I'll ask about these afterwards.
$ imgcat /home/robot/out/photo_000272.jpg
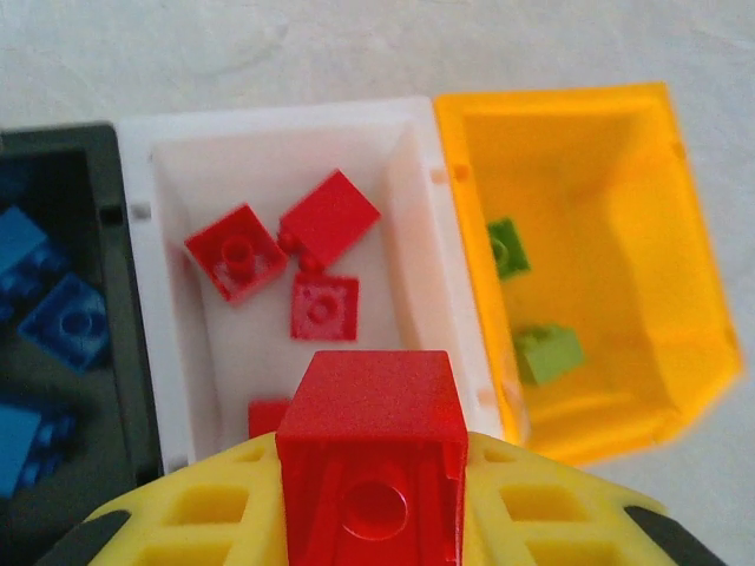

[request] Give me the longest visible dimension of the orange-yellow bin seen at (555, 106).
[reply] 182mm
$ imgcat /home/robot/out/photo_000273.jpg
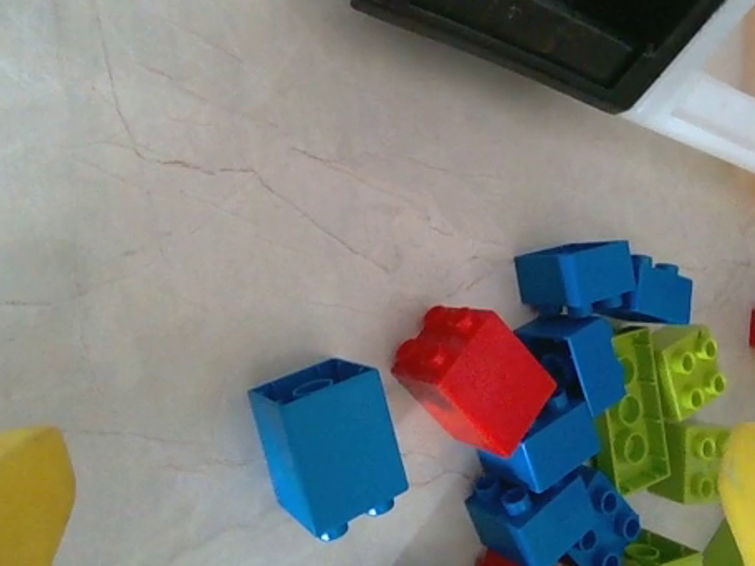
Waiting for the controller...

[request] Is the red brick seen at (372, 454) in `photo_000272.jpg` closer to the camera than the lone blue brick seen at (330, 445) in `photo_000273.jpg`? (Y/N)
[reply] Y
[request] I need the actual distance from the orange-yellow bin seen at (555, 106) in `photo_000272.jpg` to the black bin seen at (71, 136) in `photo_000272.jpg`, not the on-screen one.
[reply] 192mm
